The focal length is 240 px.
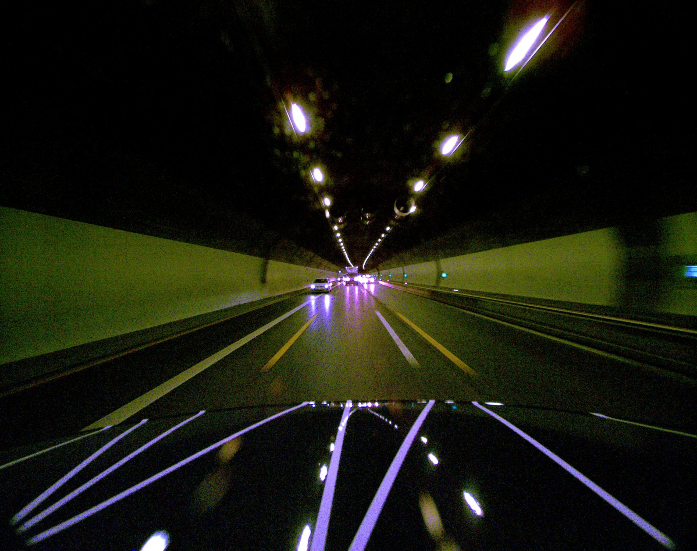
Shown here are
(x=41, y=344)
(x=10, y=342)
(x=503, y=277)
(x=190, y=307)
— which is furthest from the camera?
(x=503, y=277)

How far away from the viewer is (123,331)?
22.9 ft

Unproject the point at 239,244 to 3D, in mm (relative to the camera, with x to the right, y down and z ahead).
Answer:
(-6154, -1879, 13658)

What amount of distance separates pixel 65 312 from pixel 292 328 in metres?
5.40

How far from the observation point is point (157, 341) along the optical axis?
654cm

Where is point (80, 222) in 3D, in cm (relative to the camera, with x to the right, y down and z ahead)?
(-644, -132, 586)

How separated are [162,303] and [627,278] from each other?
16.8 meters

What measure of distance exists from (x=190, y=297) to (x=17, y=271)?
17.4 feet

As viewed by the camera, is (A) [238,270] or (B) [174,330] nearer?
(B) [174,330]

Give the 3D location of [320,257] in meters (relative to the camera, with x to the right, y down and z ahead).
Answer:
(-4.90, -3.42, 40.69)

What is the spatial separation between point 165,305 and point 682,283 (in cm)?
1673

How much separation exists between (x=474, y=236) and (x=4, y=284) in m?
21.7

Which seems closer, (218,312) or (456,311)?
(456,311)

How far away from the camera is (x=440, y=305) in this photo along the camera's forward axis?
11.1 metres

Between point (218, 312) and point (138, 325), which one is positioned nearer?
point (138, 325)

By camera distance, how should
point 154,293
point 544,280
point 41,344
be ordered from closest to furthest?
1. point 41,344
2. point 154,293
3. point 544,280

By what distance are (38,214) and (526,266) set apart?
1901cm

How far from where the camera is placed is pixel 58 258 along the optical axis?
562 cm

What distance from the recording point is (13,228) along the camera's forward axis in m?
4.78

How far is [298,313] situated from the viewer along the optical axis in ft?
36.6

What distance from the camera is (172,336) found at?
7.17 m

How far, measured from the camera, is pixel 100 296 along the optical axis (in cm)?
657

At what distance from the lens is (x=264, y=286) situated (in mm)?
18713
